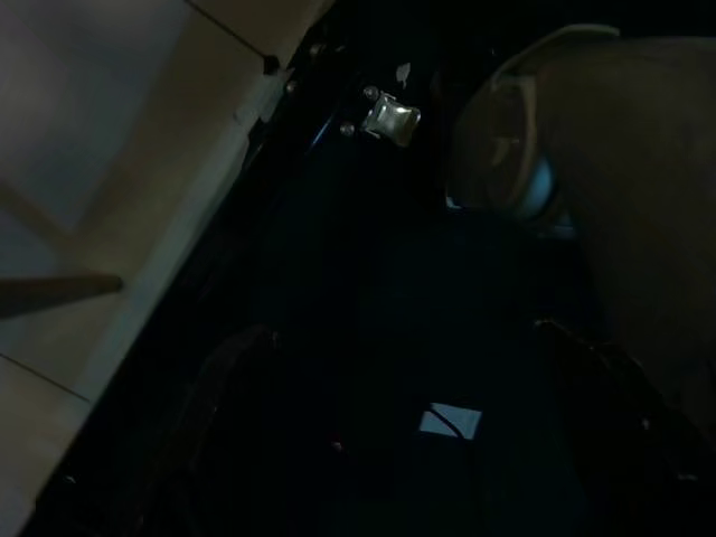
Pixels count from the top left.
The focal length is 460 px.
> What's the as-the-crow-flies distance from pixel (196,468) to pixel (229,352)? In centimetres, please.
3.1 centimetres
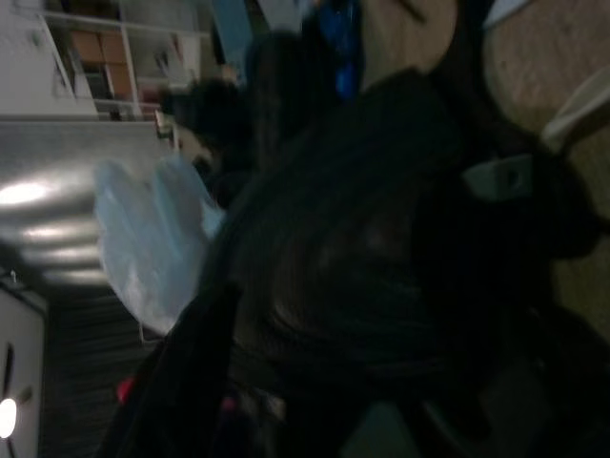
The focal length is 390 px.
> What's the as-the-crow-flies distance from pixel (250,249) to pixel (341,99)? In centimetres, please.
9.1 centimetres
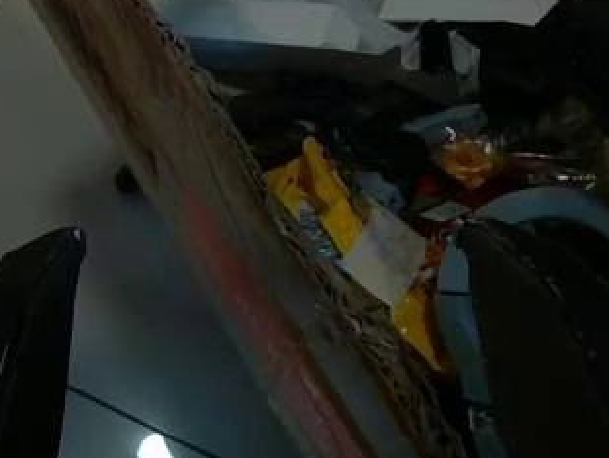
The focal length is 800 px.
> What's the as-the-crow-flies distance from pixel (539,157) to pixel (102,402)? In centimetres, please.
60.7 centimetres
